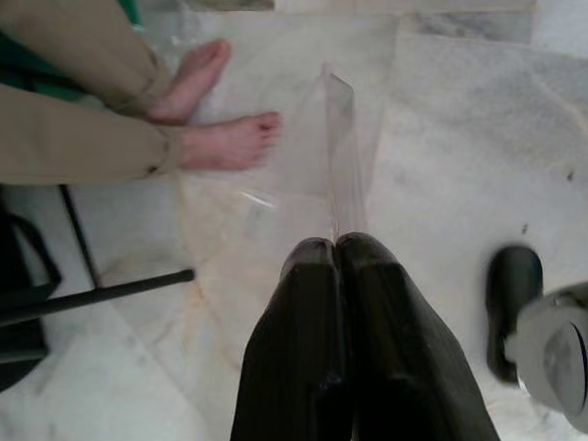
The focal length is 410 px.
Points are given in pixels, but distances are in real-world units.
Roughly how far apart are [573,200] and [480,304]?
199mm

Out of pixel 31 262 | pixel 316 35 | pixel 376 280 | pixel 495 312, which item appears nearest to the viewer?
pixel 376 280

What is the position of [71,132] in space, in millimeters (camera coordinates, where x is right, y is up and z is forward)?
(-274, 109, 506)

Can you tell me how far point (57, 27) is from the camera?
48.8cm

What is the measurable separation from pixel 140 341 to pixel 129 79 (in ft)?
1.706

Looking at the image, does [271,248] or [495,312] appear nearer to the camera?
[495,312]

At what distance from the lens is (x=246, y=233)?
0.759 m

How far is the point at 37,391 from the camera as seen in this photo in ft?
3.074

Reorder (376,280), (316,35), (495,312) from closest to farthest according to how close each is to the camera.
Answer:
1. (376,280)
2. (495,312)
3. (316,35)

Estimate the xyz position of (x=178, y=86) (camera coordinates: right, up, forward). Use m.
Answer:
(-0.213, 0.246, 0.751)

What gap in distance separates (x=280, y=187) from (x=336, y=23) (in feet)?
0.996

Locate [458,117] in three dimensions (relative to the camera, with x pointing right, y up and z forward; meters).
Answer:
(0.257, 0.162, 0.624)

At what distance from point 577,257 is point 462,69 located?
327 millimetres

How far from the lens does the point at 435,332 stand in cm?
6.4

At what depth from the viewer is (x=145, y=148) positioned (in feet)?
2.073

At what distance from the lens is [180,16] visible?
2.741 ft

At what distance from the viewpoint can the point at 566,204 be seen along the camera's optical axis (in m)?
0.568

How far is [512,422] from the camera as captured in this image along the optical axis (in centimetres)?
58.0

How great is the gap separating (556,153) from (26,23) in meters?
0.701

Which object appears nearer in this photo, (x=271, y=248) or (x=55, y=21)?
(x=55, y=21)

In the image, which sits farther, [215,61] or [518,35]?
[215,61]

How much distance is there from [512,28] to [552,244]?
0.332m

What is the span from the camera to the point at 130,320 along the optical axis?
85.7 centimetres
